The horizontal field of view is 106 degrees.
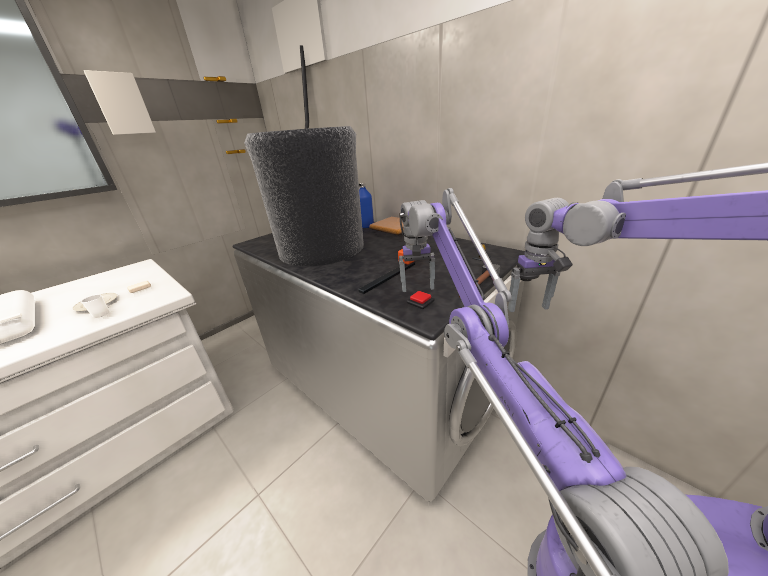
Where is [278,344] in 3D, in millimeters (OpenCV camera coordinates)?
(-660, 353, 1801)

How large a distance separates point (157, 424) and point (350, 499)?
103.2 cm

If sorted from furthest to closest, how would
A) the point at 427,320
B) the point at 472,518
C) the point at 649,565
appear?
the point at 472,518, the point at 427,320, the point at 649,565

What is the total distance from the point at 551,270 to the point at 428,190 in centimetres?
103.0

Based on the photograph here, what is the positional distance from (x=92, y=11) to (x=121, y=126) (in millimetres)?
578

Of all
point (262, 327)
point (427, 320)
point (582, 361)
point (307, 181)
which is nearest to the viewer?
point (427, 320)

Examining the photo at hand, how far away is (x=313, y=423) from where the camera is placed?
66.30 inches

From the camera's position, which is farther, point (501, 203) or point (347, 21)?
point (347, 21)

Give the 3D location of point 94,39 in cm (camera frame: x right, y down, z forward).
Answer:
(-160.2, -137.5, 159.5)

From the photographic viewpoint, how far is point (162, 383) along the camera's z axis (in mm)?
1411

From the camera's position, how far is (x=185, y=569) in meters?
1.145

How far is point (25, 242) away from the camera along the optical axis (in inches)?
63.68

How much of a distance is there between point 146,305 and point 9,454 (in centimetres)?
68.0

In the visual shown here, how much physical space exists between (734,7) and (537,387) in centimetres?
115.3

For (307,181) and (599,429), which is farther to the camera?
(599,429)

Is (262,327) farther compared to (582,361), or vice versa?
(262,327)

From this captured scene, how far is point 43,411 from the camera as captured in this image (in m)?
1.142

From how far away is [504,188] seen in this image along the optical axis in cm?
131.1

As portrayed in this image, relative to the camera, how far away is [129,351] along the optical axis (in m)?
1.275

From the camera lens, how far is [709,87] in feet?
2.707

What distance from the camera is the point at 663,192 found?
97.2cm

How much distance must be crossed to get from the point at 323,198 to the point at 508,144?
0.819m

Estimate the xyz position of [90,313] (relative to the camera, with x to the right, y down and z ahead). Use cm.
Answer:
(-124.8, 10.8, 122.5)
